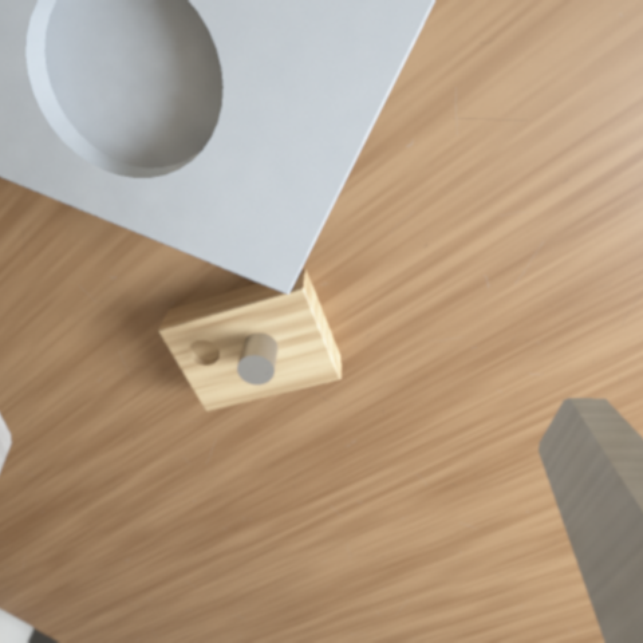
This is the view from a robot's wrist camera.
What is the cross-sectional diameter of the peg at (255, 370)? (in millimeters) 15
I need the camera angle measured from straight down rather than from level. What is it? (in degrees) 33
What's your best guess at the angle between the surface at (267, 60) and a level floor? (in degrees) 0
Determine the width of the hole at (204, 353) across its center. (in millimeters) 14
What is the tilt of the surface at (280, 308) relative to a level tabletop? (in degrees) 0
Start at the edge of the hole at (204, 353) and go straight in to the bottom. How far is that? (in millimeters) 4
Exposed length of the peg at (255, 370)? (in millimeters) 16
